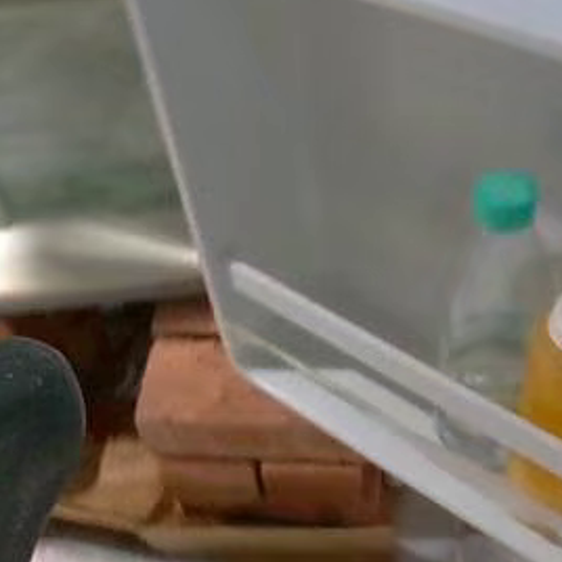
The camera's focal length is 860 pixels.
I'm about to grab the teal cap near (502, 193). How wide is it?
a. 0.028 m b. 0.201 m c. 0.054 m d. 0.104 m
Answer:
a
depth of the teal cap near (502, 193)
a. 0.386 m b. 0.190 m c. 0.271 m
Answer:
a
